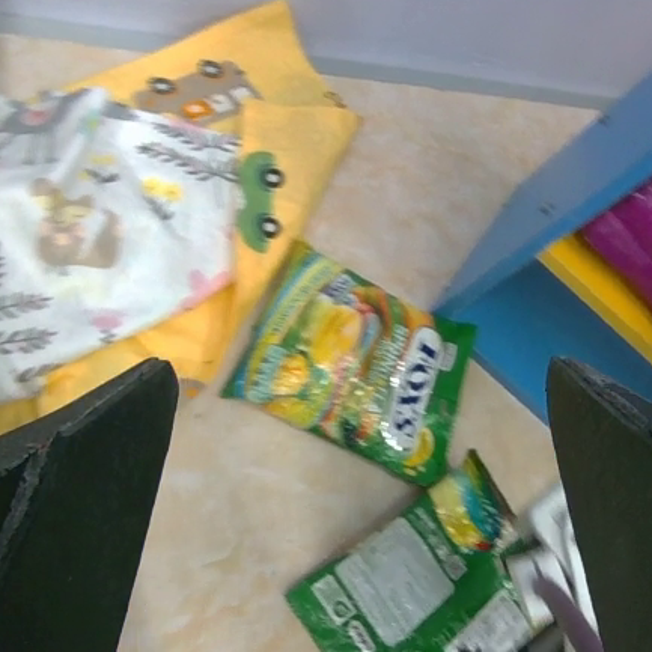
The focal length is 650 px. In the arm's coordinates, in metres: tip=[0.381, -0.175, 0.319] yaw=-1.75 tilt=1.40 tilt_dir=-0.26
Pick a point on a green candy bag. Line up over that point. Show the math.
Green candy bag: at (351, 365)
Going straight down, the gripper lands at: (155, 546)
Error right in the image ≈ 0.114 m
Error up in the image ≈ 0.124 m
Image right, in the arm's axes = (cos(yaw), sin(yaw)) = (cos(-1.75), sin(-1.75)) = (-0.178, -0.984)
Image up, in the arm's axes = (-sin(yaw), cos(yaw)) = (0.984, -0.178)
Move = error right × image right + error up × image up = 0.114 × (-0.178, -0.984) + 0.124 × (0.984, -0.178) = (0.102, -0.134) m
Target = tip + move = (0.381, -0.175) + (0.102, -0.134) = (0.483, -0.309) m
Length of the move = √(0.102² + (-0.134)²) = 0.168 m
Already lined up (within 0.02 m)? 0.168 ≥ 0.02, so no
